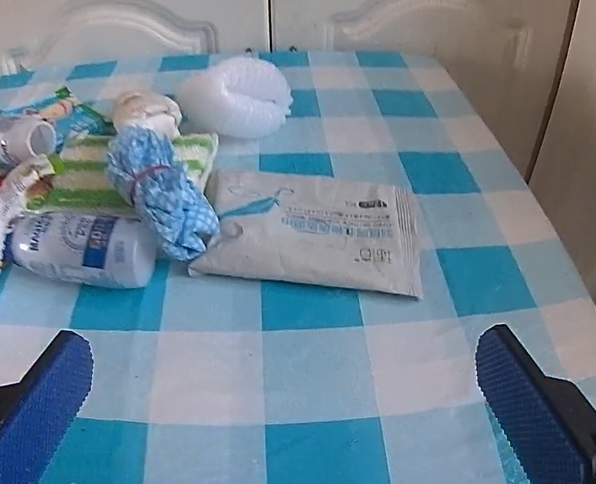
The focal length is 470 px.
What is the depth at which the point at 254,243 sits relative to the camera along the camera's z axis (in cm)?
26.9

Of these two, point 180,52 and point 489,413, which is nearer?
point 489,413

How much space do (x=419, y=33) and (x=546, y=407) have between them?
0.543 metres

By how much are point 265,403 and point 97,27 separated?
471 mm

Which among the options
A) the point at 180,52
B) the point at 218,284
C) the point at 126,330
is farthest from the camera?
the point at 180,52

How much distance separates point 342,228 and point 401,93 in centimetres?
22.4

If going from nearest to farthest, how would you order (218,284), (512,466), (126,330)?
(512,466), (126,330), (218,284)

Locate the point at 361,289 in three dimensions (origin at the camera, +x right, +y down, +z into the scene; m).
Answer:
(0.037, 0.027, 0.270)

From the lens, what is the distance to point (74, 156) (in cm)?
32.6

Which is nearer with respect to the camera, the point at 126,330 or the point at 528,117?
the point at 126,330

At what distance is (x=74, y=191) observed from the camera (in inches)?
11.85

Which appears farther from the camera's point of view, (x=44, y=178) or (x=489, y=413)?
(x=44, y=178)

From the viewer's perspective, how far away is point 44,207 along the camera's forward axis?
0.289 m

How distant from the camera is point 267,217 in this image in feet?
0.946

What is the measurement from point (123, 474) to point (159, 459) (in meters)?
0.019

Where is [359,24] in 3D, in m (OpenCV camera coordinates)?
(0.074, -0.256, 0.514)

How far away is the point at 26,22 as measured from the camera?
0.455 metres

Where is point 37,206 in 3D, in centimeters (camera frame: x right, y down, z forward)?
(-17.8, -2.2, 28.8)

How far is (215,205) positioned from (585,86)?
523mm

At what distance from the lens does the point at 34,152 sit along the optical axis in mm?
321

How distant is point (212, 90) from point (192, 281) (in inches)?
5.51

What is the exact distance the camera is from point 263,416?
8.60 inches

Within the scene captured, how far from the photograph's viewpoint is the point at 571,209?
59.6 centimetres
